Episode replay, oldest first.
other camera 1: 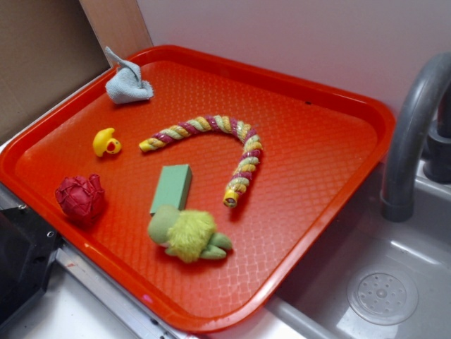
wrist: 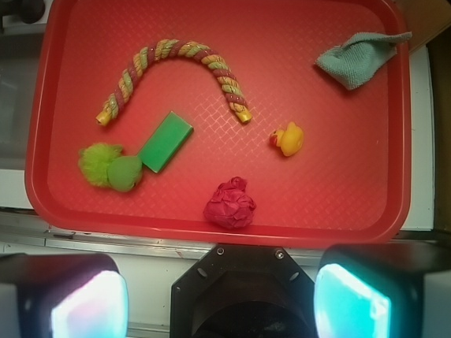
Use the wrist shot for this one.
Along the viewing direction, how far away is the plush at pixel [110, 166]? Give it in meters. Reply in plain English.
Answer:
The plush at pixel [110, 166] sits about 0.255 metres away.
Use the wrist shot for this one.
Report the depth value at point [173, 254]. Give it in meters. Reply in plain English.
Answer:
That's 0.275 metres.
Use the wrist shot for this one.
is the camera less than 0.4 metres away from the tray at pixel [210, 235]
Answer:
yes
